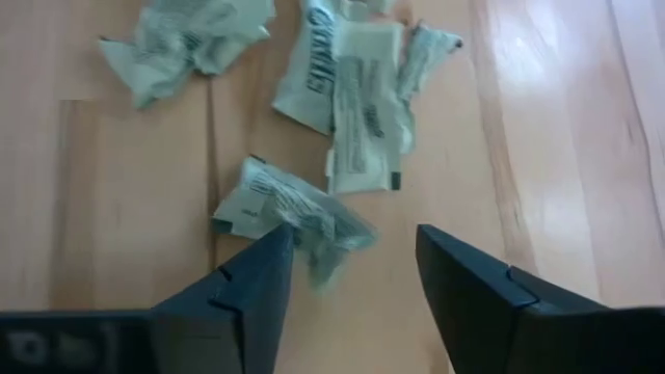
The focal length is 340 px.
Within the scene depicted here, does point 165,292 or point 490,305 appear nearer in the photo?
point 490,305

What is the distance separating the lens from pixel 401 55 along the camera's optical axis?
5.51 inches

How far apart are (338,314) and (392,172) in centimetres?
5.6

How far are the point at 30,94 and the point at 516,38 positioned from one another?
20.4 centimetres

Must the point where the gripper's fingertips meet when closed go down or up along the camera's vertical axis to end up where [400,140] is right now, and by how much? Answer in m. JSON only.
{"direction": "up", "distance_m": 0.036}

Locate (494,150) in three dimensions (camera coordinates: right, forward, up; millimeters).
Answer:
(75, 154, 16)

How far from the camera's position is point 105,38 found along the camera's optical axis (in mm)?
109

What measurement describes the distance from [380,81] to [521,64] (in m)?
0.090

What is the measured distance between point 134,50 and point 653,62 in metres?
0.274

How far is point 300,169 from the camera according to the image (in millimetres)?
125

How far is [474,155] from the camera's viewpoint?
0.150 m

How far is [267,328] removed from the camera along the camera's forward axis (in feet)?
0.249

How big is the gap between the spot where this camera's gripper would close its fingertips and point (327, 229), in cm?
1.2

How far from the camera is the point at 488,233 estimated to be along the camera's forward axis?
0.146 meters

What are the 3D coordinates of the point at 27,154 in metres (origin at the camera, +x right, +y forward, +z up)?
(-0.090, 0.100, 0.009)

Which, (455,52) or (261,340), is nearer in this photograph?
(261,340)

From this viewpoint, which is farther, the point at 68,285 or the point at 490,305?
the point at 68,285

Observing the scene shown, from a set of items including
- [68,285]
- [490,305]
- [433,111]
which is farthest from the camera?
[433,111]

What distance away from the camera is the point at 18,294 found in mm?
94

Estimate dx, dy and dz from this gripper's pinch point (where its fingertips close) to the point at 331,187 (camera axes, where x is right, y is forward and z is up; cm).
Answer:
(-1.0, 1.7, 1.8)

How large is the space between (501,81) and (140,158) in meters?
0.159

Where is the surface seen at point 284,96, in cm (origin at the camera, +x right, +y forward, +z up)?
(-1.6, 11.9, 3.1)

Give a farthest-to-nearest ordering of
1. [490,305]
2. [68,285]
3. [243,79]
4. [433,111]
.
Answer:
[433,111], [243,79], [68,285], [490,305]

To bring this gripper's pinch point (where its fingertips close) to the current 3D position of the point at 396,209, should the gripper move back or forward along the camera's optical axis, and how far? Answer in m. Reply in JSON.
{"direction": "forward", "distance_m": 0.025}

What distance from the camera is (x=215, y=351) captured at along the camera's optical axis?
0.048 metres

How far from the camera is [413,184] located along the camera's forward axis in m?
0.138

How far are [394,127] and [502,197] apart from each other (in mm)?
63
